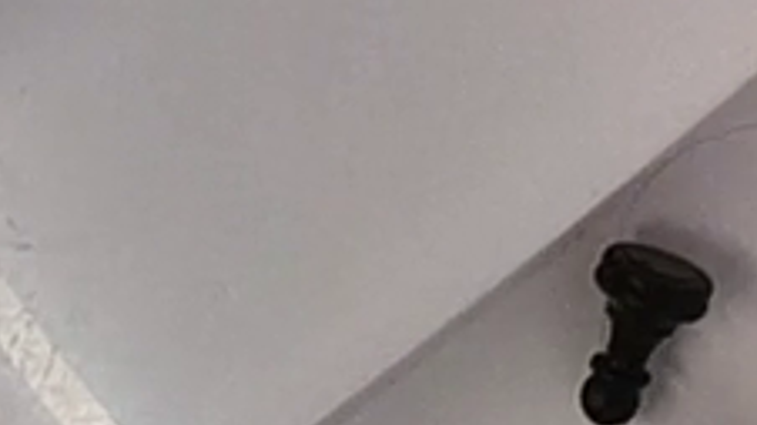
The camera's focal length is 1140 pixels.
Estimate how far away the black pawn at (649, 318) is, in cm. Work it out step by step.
Actual span ≈ 2.2 cm
Opposite edges: (637, 411), (659, 248)
Span in pixels = √((659 − 637)² + (411 − 248)²) = 164 px
Distance = focal length × actual span / span in pixels = 1140 × 2.2 / 164 = 15.3 cm
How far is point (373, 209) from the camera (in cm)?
16.4
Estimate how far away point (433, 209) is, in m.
0.162
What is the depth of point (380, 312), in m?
0.163
